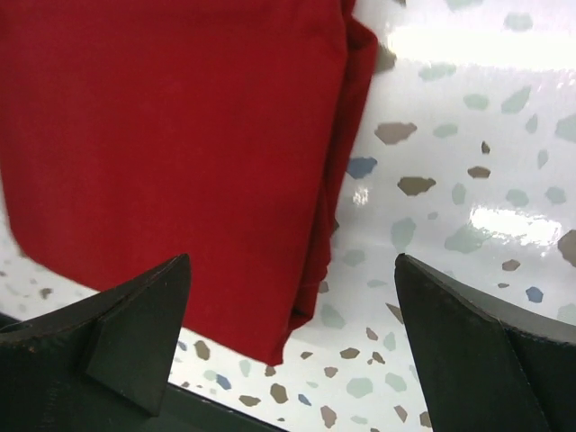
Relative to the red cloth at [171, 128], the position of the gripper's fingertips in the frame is lower.
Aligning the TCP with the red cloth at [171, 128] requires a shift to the left.
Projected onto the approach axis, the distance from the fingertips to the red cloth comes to 9.8 cm.
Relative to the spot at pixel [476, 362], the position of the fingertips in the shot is higher.
